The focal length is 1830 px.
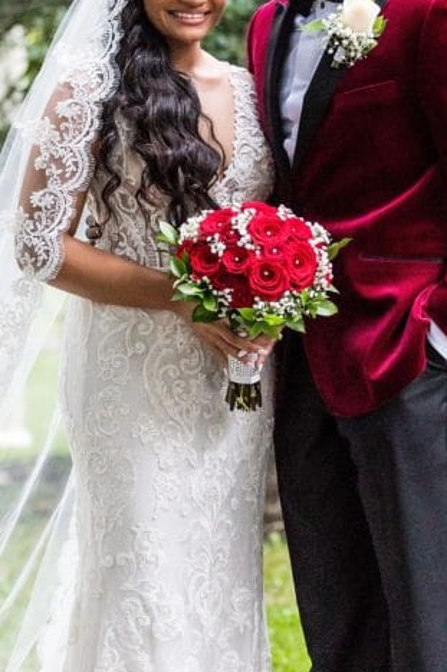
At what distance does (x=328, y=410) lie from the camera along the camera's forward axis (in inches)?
152

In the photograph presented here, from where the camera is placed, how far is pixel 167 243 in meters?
3.74

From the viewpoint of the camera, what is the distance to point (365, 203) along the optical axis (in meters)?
3.81

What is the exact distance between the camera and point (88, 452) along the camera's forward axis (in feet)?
13.0

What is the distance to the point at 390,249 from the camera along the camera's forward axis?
3774mm

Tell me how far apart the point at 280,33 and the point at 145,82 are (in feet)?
1.14

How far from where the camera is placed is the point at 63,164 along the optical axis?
12.5ft

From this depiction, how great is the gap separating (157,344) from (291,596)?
10.7ft

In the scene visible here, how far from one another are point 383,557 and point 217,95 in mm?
1039

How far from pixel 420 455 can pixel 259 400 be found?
0.36 meters

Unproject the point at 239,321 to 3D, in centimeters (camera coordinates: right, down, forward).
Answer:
(3, -3, 360)

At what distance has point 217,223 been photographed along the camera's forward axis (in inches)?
142

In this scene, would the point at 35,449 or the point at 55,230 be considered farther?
the point at 35,449

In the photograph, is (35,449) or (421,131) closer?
(421,131)

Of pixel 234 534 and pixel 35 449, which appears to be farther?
pixel 35 449

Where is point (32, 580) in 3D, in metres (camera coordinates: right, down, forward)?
(-0.51, 0.65, 4.90)

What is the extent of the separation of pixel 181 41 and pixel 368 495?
104 centimetres

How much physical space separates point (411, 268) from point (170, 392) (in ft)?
1.91

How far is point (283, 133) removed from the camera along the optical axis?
3.92 metres

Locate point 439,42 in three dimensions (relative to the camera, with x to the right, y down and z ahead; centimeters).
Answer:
(44, -60, 371)

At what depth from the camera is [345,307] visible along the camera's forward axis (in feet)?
12.4
